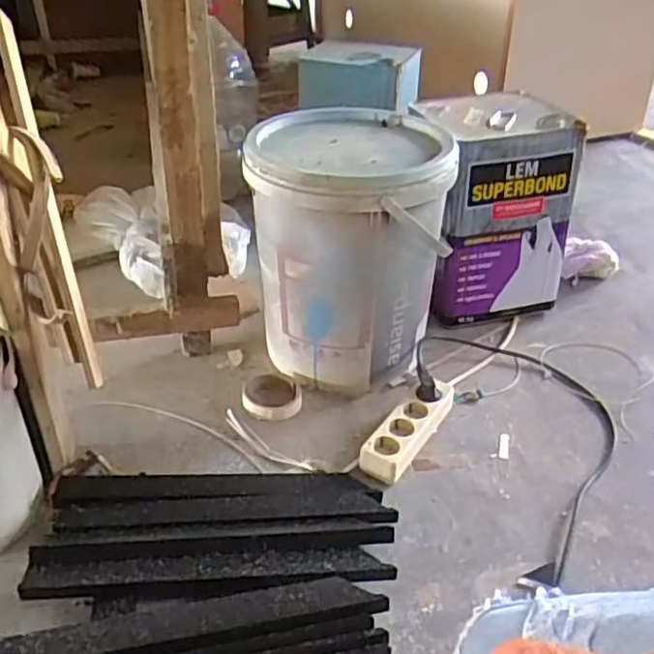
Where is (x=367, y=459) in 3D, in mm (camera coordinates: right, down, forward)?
(53, 176, 919)

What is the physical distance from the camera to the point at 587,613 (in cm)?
54.0

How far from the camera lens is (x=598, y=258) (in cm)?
131.8

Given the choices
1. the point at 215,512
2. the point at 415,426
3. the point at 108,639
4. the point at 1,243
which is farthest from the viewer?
the point at 415,426

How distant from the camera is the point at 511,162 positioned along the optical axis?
1.046m

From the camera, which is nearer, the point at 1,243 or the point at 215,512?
the point at 1,243

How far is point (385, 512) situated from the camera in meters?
0.850

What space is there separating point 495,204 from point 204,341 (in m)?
0.517

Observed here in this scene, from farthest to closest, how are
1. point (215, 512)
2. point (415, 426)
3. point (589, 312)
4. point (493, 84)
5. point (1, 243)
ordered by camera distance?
point (493, 84) → point (589, 312) → point (415, 426) → point (215, 512) → point (1, 243)

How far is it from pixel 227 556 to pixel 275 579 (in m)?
0.063

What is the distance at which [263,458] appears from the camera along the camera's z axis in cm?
95.3

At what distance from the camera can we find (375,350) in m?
1.033

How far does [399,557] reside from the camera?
824 mm

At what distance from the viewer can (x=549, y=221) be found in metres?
1.120

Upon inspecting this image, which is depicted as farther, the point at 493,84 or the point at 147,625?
the point at 493,84

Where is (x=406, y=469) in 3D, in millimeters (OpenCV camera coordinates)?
(107, 191, 924)

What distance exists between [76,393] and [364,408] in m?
0.439

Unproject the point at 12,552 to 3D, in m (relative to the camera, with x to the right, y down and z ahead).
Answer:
(-0.374, 0.268, 0.821)

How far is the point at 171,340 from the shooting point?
1143 millimetres

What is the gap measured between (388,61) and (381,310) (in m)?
0.618

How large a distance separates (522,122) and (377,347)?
43.0cm

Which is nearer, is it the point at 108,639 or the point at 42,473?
the point at 108,639

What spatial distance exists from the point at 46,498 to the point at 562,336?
83.7cm
